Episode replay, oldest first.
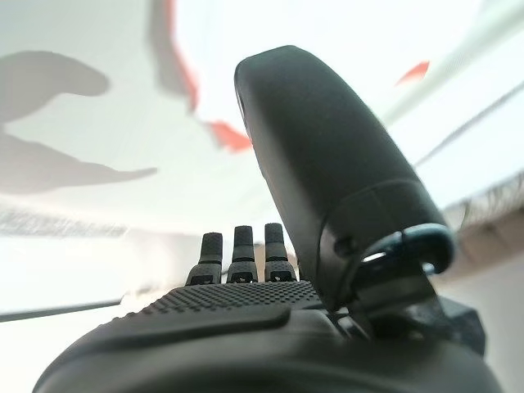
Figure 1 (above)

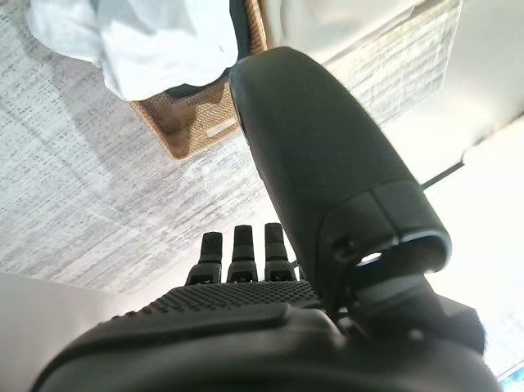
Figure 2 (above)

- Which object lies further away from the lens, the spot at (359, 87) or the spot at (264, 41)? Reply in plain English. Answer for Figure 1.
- I think the spot at (359, 87).
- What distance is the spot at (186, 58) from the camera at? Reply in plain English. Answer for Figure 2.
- I'd estimate 12.1 inches.
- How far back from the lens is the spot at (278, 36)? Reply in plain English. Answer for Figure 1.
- Estimated at 8.3 inches.
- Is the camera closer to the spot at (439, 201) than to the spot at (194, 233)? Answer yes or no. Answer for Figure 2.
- no
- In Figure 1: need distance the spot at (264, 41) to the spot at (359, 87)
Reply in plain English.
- Best guess: 5.9 inches.
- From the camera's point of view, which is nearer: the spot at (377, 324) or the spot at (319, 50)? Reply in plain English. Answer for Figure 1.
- The spot at (377, 324) is in front.
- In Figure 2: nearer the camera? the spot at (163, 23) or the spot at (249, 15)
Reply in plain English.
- The spot at (163, 23) is the nearer one.
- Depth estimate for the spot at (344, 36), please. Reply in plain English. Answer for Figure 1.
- Roughly 9.0 inches from the viewpoint.
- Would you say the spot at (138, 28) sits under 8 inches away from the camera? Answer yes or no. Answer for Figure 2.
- no
